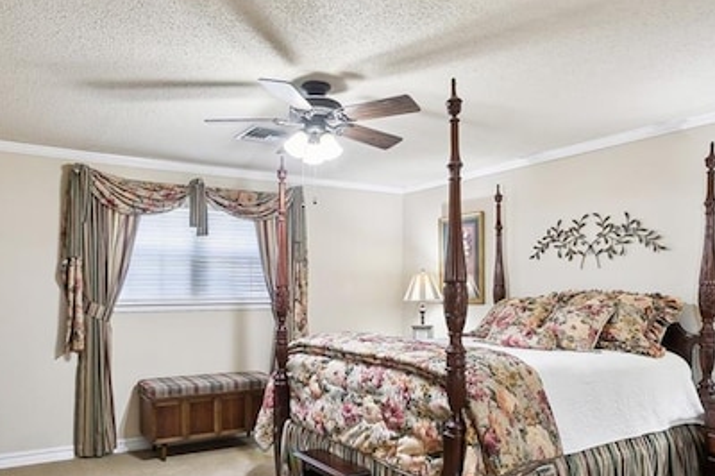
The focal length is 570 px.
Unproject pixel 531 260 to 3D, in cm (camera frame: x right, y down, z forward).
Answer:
(145, 21, 503)

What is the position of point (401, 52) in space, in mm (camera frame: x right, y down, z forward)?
(193, -863, 2842)

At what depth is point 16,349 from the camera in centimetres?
414

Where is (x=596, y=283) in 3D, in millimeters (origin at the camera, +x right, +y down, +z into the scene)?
(1787, 363, 4532)

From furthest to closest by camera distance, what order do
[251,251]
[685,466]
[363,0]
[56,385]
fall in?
[251,251] > [56,385] > [685,466] > [363,0]

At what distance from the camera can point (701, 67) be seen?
3178 millimetres

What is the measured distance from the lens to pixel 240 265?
5.34 m

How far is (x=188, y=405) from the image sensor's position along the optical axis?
445 cm

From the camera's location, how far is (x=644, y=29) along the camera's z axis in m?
2.72

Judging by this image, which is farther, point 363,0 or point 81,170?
point 81,170

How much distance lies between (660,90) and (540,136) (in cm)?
103

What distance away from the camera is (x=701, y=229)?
399cm

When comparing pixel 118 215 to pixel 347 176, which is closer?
pixel 118 215

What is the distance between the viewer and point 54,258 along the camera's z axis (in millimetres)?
4381

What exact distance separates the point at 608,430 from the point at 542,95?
1920 millimetres

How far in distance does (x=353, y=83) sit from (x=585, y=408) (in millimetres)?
2132

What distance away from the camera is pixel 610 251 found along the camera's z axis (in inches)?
176

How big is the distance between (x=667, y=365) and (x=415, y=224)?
3155mm

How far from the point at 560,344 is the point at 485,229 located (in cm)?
176

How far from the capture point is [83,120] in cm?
373

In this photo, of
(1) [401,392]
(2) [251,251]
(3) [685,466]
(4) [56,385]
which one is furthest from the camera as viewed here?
(2) [251,251]

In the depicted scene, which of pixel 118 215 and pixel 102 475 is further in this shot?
pixel 118 215

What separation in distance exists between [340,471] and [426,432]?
1.79 ft
